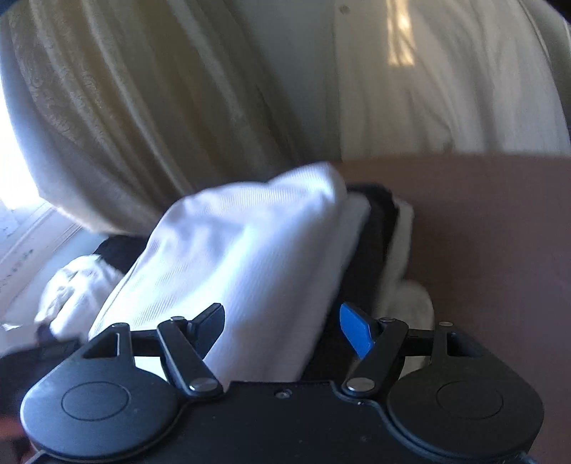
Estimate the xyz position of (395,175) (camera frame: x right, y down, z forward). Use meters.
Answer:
(0.228, -0.143, 0.486)

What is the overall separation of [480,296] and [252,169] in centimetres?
91.9

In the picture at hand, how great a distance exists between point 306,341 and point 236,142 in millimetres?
911

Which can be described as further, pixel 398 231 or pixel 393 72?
pixel 393 72

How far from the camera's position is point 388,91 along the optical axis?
64.6cm

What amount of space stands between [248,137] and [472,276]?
0.927 m

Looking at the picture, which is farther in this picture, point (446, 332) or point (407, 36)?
point (407, 36)

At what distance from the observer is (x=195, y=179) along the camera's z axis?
777 millimetres

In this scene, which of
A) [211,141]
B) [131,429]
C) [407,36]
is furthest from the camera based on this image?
[211,141]

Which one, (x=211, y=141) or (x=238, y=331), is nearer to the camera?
(x=238, y=331)

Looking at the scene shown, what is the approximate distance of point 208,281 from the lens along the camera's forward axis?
0.737 ft

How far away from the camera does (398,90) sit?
62.7cm

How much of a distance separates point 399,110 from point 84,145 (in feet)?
2.830

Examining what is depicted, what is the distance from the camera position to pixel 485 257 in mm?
271

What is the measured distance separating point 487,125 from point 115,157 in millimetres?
1015

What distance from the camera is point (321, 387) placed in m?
0.059

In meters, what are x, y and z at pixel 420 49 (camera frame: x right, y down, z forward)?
(0.379, -0.536, 0.502)

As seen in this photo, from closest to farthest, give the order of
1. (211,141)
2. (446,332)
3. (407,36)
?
(446,332), (407,36), (211,141)

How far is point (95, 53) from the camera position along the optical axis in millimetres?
436

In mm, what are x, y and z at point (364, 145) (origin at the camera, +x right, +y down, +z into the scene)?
(277, -339, 813)

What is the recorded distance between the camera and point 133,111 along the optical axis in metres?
0.574

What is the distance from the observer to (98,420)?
37 millimetres

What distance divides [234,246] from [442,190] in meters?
0.370
